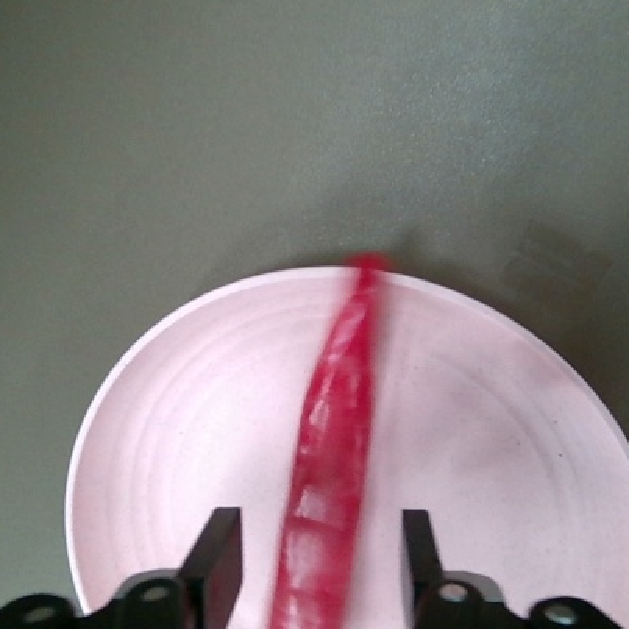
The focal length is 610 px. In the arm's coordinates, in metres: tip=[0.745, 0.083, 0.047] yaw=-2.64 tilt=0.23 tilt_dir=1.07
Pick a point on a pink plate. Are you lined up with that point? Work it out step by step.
Pink plate: pixel (509, 450)
Spot straight below the gripper: (351, 470)
Offset right in the picture ≈ 0.052 m
Offset up in the picture ≈ 0.008 m
Picture right, in the arm's axes = (cos(yaw), sin(yaw)) = (cos(-2.64), sin(-2.64)) = (-0.877, -0.481)
Picture up, in the arm's axes = (-sin(yaw), cos(yaw)) = (0.481, -0.877)
Move = offset right × picture right + offset up × picture up = 0.052 × (-0.877, -0.481) + 0.008 × (0.481, -0.877) = (-0.042, -0.032) m
New position = tip + move = (0.745, 0.083) + (-0.042, -0.032) = (0.703, 0.051) m
Length of the move = √((-0.042)² + (-0.032)²) = 0.053 m
Lined up (within 0.02 m)? 0.053 ≥ 0.02, so no
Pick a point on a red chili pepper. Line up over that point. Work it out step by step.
Red chili pepper: pixel (339, 419)
Spot straight below the gripper: (351, 470)
Offset right in the picture ≈ -0.003 m
Offset up in the picture ≈ 0.019 m
Picture right, in the arm's axes = (cos(yaw), sin(yaw)) = (cos(-2.64), sin(-2.64)) = (-0.877, -0.481)
Picture up, in the arm's axes = (-sin(yaw), cos(yaw)) = (0.481, -0.877)
Move = offset right × picture right + offset up × picture up = -0.003 × (-0.877, -0.481) + 0.019 × (0.481, -0.877) = (0.012, -0.015) m
New position = tip + move = (0.745, 0.083) + (0.012, -0.015) = (0.757, 0.068) m
Length of the move = √(0.012² + (-0.015)²) = 0.019 m
Already lined up (within 0.02 m)? 0.019 < 0.02, so yes
